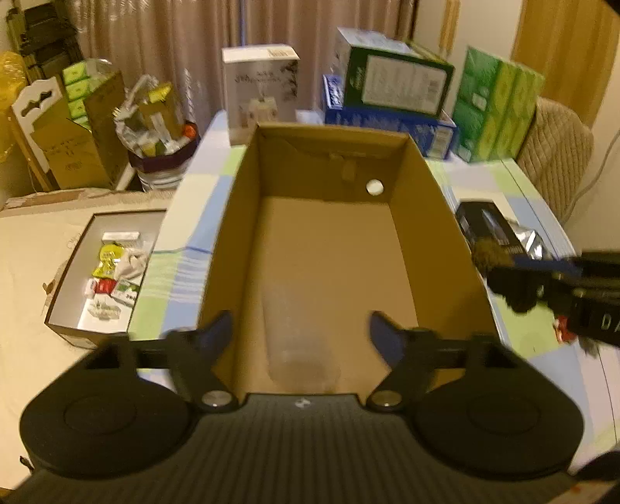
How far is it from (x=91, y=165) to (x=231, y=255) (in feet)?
3.131

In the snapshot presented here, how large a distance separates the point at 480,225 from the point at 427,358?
37.9 centimetres

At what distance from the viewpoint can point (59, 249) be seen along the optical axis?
68.7cm

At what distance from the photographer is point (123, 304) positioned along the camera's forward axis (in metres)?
0.570

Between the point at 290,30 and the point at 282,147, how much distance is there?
3.899ft

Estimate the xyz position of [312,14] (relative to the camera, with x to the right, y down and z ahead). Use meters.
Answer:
(0.051, -1.138, 1.089)

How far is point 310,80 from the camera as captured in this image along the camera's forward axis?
134.7 centimetres

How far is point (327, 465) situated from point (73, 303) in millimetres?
739

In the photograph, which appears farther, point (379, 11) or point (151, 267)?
point (379, 11)

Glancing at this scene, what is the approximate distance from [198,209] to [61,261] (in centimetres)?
63.7

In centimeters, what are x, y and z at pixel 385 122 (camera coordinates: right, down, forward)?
(15.9, -23.6, 50.2)

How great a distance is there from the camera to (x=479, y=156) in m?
0.561

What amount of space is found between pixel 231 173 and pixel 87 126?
0.714 m

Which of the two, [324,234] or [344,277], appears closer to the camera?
[344,277]

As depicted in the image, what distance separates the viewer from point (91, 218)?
62.5 cm

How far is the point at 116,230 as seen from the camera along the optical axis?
2.217ft

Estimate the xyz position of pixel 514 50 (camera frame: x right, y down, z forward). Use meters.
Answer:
(0.567, -0.522, 0.477)

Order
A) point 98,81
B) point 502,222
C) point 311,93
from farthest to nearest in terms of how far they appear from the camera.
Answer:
point 311,93 > point 98,81 > point 502,222

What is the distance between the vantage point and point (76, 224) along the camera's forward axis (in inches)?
29.79

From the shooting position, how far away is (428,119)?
0.492 metres

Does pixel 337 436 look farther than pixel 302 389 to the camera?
No

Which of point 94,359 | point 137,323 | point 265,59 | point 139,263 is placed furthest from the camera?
point 139,263

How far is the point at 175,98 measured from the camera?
94.1 centimetres
